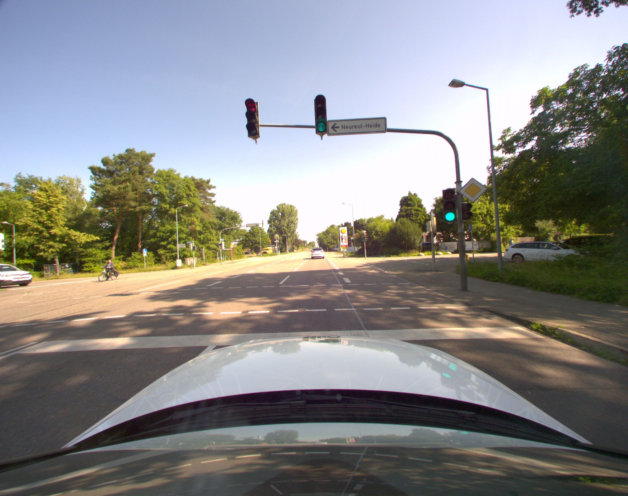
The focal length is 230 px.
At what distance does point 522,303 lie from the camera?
5.98 m

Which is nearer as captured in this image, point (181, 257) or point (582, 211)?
point (582, 211)

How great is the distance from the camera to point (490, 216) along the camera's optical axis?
30360mm

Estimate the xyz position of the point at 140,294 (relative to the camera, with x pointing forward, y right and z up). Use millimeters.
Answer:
(9666, -7311, -1945)

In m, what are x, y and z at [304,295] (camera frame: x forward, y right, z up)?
(7.72, -0.45, -1.59)

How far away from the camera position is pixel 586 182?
35.5 ft

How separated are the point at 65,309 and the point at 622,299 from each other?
50.3ft

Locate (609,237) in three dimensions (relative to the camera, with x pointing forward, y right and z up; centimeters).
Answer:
(1023, 1269, 38)

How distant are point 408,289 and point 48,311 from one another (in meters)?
11.7

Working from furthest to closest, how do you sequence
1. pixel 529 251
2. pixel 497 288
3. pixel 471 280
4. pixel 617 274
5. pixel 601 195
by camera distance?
1. pixel 529 251
2. pixel 601 195
3. pixel 471 280
4. pixel 497 288
5. pixel 617 274

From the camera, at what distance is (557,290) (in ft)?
23.9

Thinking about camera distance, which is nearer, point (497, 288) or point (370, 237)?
point (497, 288)

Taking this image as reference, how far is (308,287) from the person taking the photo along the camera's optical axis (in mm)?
9298

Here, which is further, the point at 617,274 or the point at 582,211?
the point at 582,211

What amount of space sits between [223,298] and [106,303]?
4112 millimetres

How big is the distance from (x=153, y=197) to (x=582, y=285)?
51720 mm

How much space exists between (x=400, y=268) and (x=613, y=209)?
31.5ft

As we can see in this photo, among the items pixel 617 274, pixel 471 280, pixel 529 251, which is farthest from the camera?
pixel 529 251

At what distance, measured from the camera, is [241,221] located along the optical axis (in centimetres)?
6445

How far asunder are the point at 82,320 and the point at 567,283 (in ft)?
43.4

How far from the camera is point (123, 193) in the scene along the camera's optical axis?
29.6m

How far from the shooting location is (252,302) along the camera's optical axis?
686 cm

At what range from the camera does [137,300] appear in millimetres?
8057
